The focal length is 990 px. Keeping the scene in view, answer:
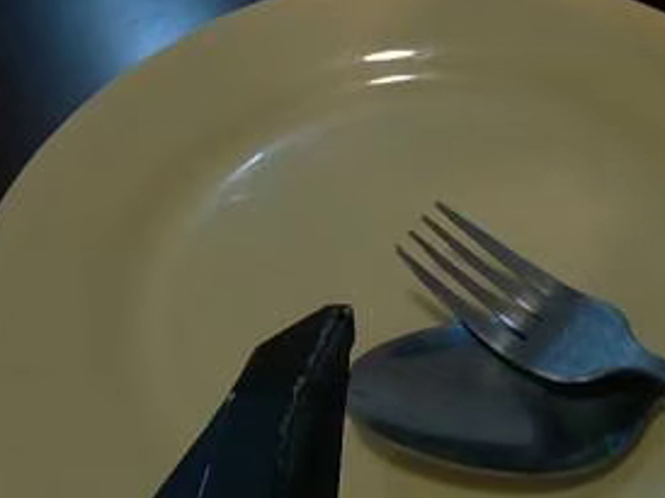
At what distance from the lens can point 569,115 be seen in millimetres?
265

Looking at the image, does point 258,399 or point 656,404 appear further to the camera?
point 656,404

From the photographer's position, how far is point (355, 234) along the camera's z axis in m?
0.250

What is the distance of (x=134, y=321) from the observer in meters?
0.241

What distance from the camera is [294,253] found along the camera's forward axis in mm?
249

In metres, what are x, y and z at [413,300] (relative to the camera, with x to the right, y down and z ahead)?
(0.020, 0.012, 0.234)

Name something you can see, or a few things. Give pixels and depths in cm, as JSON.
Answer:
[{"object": "fork", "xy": [523, 309], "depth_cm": 21.8}, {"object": "spoon", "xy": [474, 411], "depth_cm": 20.6}]

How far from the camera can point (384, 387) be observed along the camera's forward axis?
8.46 inches

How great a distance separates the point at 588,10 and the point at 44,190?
16.0 cm

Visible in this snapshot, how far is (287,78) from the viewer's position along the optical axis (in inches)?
11.34

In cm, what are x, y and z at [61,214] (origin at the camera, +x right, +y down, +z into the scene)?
(-6.8, -0.9, 26.1)

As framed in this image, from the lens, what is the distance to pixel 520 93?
274 millimetres

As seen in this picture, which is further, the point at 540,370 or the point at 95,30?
the point at 95,30

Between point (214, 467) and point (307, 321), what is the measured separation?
26 mm

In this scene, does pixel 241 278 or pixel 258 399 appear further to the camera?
pixel 241 278

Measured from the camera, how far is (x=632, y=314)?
219mm

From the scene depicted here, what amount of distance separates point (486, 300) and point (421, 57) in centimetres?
9.7

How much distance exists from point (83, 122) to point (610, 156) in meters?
0.145
